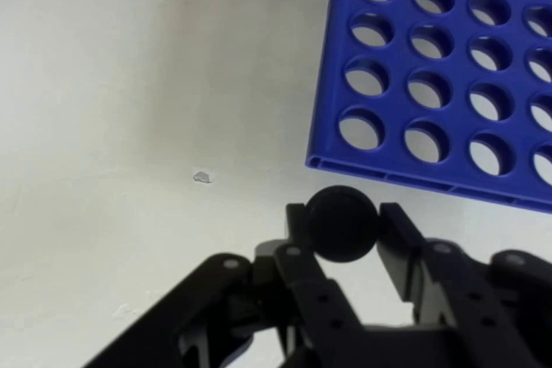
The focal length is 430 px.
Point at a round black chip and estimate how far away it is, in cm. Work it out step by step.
Position in the image: (341, 225)
Endpoints: (339, 185), (345, 262)
Apparent size = sqrt((345 - 339)^2 + (262 - 185)^2) = 77 px
Actual size: about 3.1 cm
Distance = focal length * actual size / apparent size = 430 * 3.1 / 77 = 17.3 cm
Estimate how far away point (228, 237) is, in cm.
32.6
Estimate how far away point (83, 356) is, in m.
0.289
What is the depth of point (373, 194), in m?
0.355
